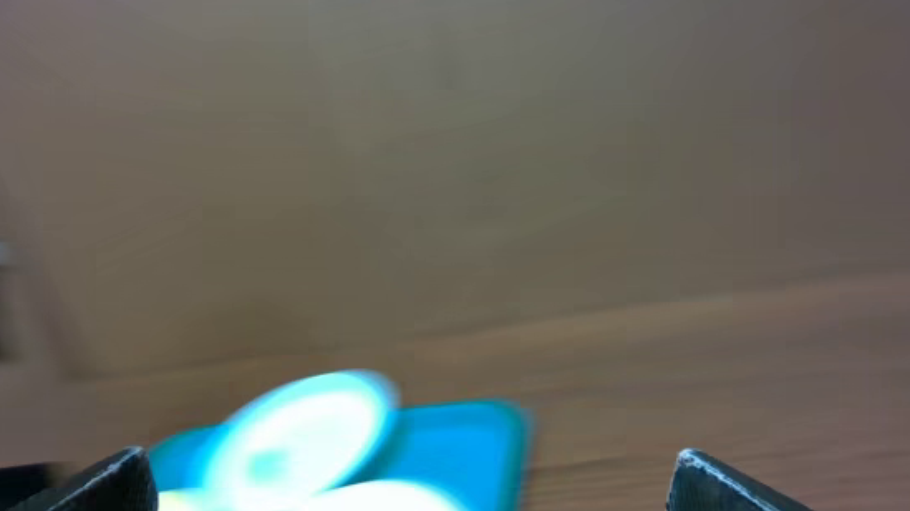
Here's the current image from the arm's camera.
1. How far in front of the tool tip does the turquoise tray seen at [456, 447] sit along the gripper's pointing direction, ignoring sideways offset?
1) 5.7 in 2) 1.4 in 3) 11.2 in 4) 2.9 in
3)
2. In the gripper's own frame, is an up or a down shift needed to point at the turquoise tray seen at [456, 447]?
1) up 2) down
2)
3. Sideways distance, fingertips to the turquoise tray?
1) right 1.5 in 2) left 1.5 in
1)
